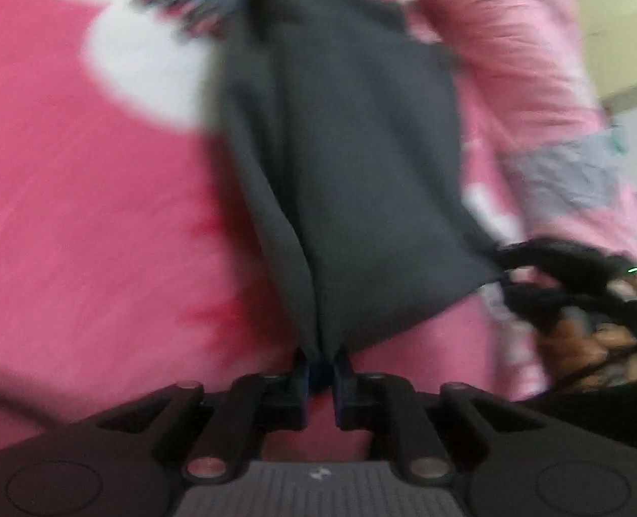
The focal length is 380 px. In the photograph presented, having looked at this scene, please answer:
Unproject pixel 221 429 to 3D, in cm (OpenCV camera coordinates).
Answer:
(-2.0, 3.5, 7.1)

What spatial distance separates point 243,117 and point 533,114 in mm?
505

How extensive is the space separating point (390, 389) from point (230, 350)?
7.9 cm

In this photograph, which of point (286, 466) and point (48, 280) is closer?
point (286, 466)

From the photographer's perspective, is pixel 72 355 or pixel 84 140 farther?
pixel 84 140

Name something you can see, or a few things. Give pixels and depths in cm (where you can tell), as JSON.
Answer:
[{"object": "pink bedspread", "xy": [39, 228], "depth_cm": 10.4}, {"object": "pale pink quilt", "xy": [508, 52], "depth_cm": 46.5}, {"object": "dark grey garment", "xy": [341, 168]}]

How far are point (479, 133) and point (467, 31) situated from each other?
0.592ft

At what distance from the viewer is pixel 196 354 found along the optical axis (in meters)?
0.14

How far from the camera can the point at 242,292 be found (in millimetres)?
161

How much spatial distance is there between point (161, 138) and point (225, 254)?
2.36 inches

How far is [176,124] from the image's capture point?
159 millimetres

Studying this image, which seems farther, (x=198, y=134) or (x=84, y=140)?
(x=198, y=134)

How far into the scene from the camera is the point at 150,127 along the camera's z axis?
14.8 centimetres

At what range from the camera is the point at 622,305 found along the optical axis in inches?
8.85

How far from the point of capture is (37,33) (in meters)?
0.11

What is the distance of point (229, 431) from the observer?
70 millimetres

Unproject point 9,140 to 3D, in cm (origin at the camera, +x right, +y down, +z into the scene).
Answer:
(-11.3, -4.5, 9.9)

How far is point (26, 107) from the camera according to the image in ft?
0.35
